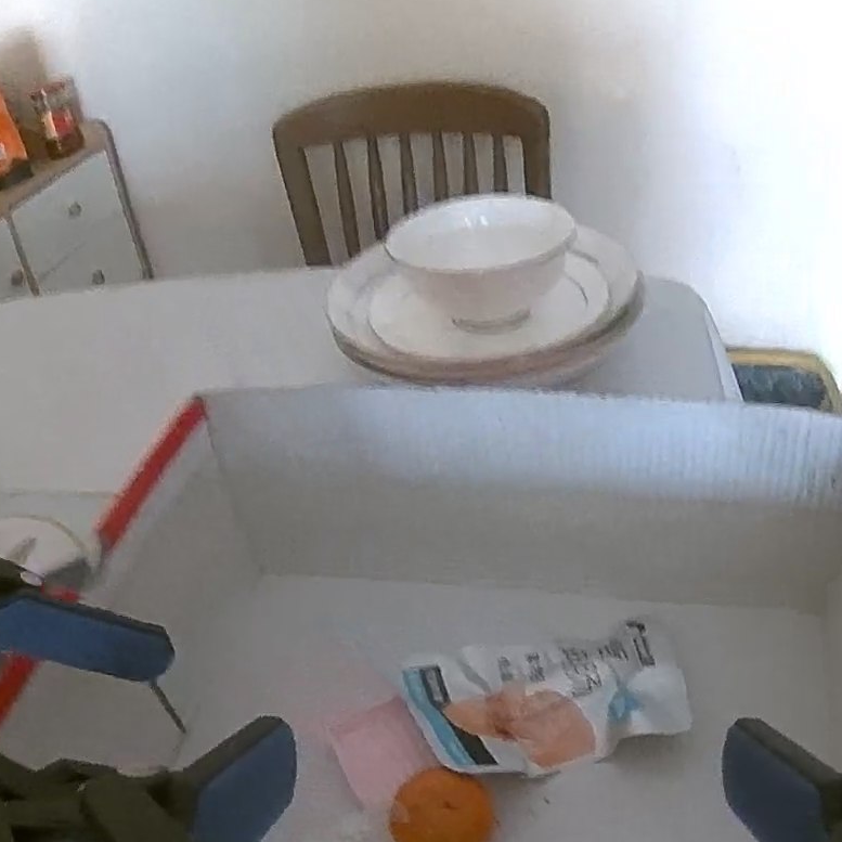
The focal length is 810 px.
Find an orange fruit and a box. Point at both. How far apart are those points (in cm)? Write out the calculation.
Orange fruit: pixel (442, 816), depth: about 26.2 cm
Box: pixel (298, 532), depth: about 36.7 cm
Offset in the image plane: about 12.3 cm
Depth offset = 36.7 - 26.2 = 10.5 cm
Total distance = sqrt(offset in the image plane^2 + depth offset^2) = sqrt(12.3^2 + 10.5^2) = 16.2 cm
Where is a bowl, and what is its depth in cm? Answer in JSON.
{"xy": [484, 259], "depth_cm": 47.6}
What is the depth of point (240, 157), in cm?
121.9
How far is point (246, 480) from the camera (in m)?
0.350
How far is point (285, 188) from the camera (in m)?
1.181
